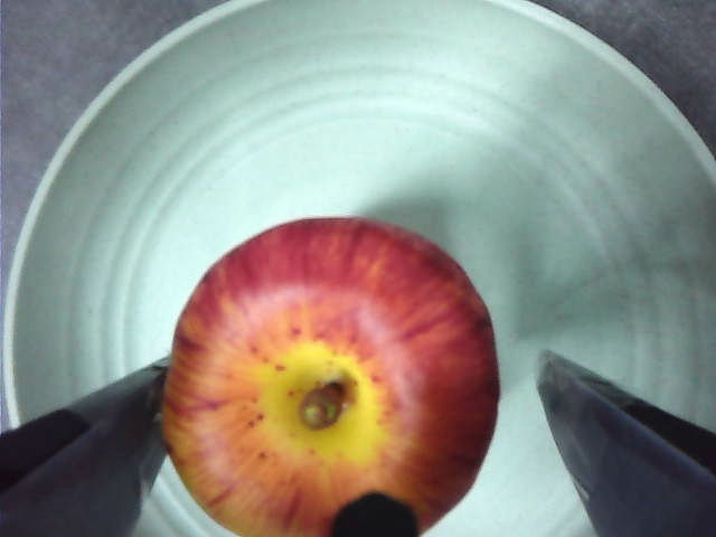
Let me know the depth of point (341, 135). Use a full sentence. The depth of point (341, 135) is 5.8 inches.
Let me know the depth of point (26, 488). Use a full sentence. The depth of point (26, 488) is 2.9 inches.
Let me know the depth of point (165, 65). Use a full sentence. The depth of point (165, 65) is 5.1 inches.
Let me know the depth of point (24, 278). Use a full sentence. The depth of point (24, 278) is 5.6 inches.
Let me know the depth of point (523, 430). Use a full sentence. The depth of point (523, 430) is 5.6 inches.
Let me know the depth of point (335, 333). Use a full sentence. The depth of point (335, 333) is 3.5 inches.
